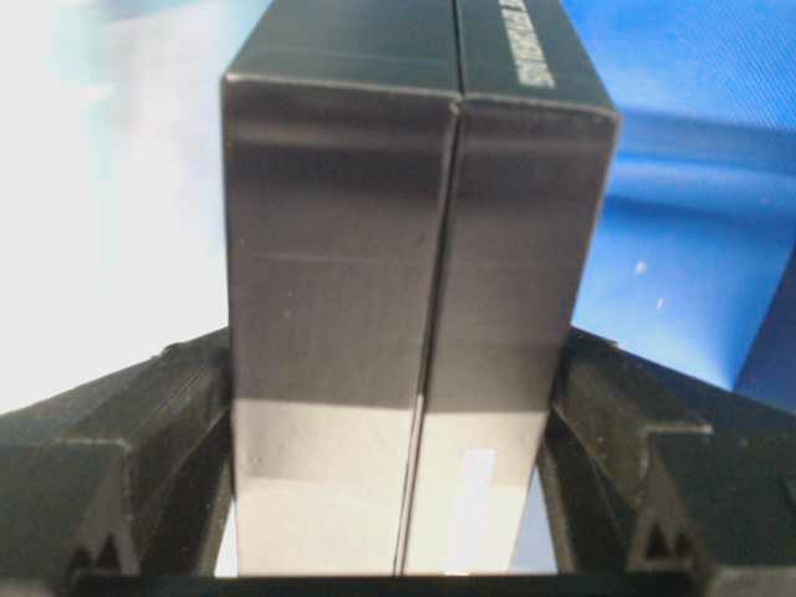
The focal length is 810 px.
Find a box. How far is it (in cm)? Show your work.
Position in the image: (398, 249)
Edge pixels: (228, 287), (577, 287)
Size in pixels = 577 - 228 = 349 px
True size ≈ 4.8 cm
Depth = focal length · true size / size in pixels = 810 · 4.8 / 349 = 11.1 cm
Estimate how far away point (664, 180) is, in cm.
28.2
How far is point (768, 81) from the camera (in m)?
0.261
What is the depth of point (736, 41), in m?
0.256
